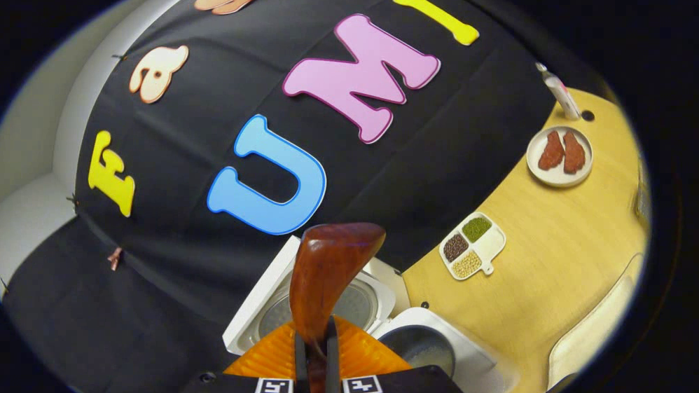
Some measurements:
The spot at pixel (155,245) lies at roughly sixty-three centimetres from the camera.
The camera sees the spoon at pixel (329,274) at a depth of nine centimetres.
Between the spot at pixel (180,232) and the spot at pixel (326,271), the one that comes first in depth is the spot at pixel (326,271).
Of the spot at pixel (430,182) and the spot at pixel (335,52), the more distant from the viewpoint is the spot at pixel (430,182).
